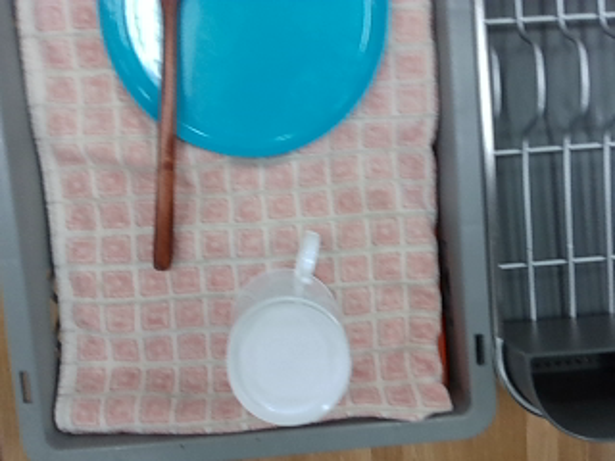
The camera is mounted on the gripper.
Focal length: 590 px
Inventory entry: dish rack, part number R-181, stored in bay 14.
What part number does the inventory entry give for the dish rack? R-181
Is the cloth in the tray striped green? No, it's pink and white checked.
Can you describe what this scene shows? A gray tray lined with a pink and white checked cloth holds a blue plate, a wooden utensil and a white cup. To the right is a gray dish rack with metal wires. Parts of a wooden surface show at the edges.
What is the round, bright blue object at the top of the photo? A plate.
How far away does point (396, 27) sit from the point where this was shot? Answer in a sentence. Along the camera's viewing axis, point (396, 27) is 36.7 cm out.
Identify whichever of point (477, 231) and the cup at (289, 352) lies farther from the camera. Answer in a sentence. Between point (477, 231) and the cup at (289, 352), the one lying at greater depth is point (477, 231).
